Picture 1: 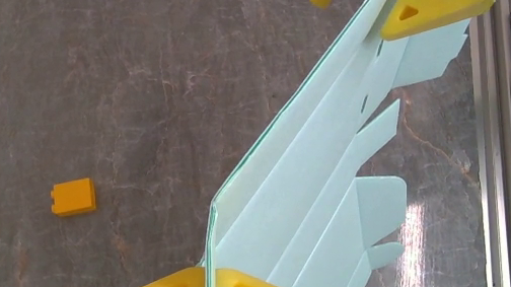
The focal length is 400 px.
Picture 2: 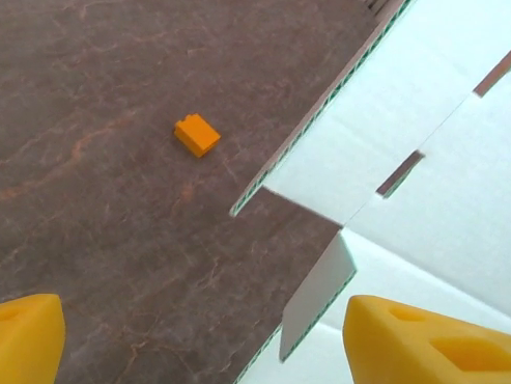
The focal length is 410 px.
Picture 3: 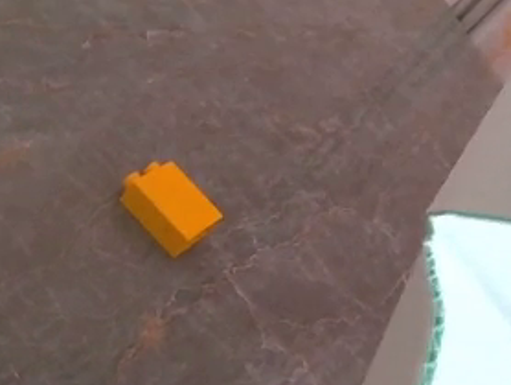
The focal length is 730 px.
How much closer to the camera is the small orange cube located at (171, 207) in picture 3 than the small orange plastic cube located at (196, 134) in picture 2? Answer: 8.8 cm
